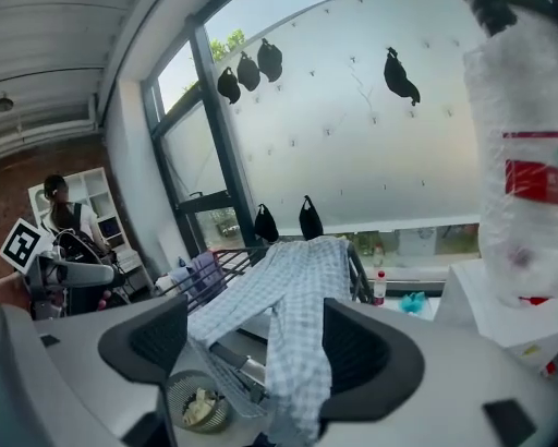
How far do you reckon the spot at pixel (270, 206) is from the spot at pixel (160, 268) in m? 1.666 m
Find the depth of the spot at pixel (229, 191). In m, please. 1.051 m
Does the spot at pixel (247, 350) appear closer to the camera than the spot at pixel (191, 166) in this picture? yes
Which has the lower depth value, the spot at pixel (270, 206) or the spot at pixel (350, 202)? the spot at pixel (350, 202)
